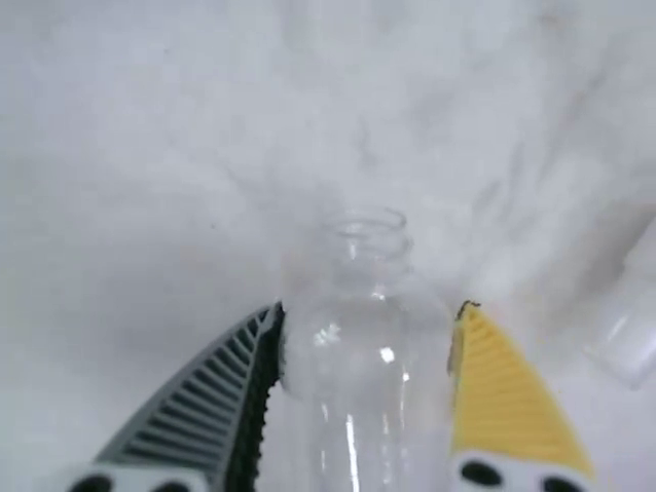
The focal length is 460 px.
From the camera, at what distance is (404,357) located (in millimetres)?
123

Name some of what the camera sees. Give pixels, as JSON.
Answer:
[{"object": "clear bottle", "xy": [361, 358]}]

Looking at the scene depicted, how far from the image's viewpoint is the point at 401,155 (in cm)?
11.6

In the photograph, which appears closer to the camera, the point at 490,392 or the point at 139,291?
the point at 490,392

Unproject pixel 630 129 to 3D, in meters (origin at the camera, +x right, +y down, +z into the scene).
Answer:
(0.073, -0.028, 0.112)

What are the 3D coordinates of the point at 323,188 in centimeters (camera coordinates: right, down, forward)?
(-0.1, -1.5, 11.9)

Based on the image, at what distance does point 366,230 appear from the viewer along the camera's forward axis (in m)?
0.120

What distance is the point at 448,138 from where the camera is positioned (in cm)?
11.4

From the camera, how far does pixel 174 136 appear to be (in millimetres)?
115

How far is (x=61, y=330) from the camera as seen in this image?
0.448 ft

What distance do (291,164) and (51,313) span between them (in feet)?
0.272

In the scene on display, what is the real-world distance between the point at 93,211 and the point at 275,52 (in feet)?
0.207

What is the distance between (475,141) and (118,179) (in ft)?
0.297

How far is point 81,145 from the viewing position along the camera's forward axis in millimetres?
117

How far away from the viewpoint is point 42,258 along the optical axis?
5.06 inches

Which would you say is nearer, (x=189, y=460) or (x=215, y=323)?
(x=189, y=460)

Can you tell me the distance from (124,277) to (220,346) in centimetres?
4.3
